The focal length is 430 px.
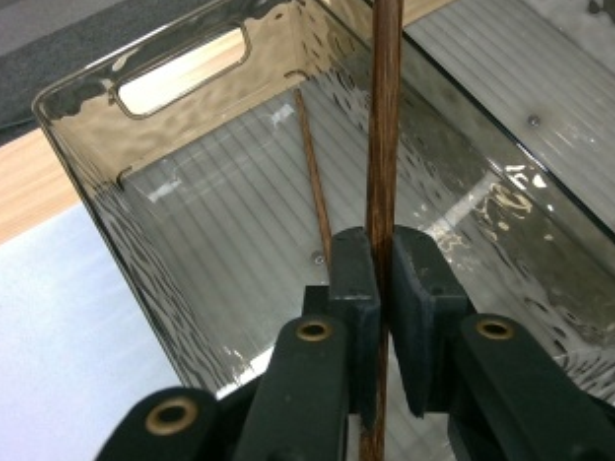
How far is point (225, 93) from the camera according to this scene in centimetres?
28.6

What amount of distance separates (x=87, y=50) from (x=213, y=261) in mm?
1307

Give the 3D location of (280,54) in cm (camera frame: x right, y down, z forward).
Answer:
(-1.7, -11.8, 28.8)

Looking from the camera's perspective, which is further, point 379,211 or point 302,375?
point 379,211

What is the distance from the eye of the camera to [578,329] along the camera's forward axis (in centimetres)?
19.4

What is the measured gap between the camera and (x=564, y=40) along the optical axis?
292 millimetres

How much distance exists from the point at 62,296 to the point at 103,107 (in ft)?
0.364

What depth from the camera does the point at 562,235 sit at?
167 mm

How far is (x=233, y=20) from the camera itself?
0.832ft

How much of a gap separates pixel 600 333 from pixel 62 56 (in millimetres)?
1498

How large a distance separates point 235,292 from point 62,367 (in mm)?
100

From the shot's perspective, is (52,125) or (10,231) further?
(10,231)

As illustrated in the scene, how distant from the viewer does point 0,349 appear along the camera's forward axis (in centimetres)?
25.0

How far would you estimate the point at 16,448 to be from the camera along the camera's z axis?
0.228m

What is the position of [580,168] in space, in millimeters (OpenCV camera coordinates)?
(170, -39, 252)

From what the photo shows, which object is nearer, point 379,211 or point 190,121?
point 379,211

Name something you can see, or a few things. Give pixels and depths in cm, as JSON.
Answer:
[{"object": "bin", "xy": [73, 105], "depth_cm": 23.4}]

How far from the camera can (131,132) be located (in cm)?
26.9
